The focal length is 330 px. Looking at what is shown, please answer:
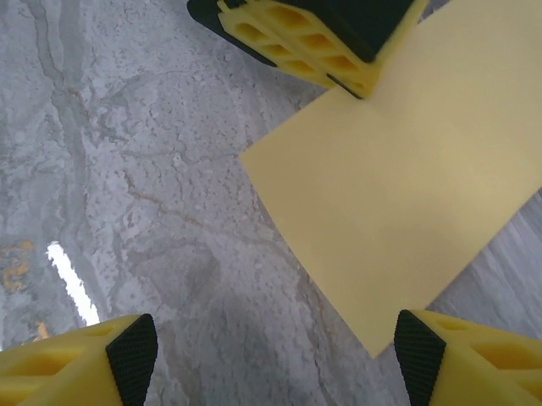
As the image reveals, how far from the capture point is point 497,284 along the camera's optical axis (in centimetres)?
15.1

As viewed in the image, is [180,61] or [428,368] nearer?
[428,368]

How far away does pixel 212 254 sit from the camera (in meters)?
0.146

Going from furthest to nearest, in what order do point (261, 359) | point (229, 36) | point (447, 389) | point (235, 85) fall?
point (235, 85) → point (261, 359) → point (229, 36) → point (447, 389)

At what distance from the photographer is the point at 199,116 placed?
0.168 meters

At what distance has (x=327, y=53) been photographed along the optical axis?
0.099 m

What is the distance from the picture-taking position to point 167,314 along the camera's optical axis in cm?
13.6

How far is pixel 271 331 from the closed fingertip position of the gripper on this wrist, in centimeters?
4.7

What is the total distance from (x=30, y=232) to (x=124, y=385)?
102 mm

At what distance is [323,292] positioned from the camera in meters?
0.144

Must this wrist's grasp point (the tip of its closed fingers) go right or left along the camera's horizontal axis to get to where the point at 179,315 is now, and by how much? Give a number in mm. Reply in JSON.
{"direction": "left", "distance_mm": 40}

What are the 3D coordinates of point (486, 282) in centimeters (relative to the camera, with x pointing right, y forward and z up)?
(9.9, 15.1, -3.6)

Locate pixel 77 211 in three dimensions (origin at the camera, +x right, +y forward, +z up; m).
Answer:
(-0.088, 0.148, -0.004)

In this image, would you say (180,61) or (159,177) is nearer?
(159,177)

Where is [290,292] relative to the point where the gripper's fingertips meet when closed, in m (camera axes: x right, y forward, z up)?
(0.007, 0.050, -0.003)

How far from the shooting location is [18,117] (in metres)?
0.161

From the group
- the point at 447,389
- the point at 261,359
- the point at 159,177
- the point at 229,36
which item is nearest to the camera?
the point at 447,389

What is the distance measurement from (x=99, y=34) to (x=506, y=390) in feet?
0.730

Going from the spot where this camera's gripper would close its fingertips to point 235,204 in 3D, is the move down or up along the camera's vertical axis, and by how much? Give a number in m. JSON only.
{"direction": "up", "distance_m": 0.035}

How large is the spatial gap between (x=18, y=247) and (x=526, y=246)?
9.16 inches

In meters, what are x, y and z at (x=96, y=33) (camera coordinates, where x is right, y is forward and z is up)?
(-0.097, 0.181, 0.094)

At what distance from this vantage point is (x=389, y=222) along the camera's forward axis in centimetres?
15.3

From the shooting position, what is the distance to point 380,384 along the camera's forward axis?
0.134 meters

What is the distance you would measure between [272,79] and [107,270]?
0.125 meters

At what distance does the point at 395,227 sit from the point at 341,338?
55mm

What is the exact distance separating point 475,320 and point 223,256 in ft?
0.376

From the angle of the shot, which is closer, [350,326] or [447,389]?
[447,389]
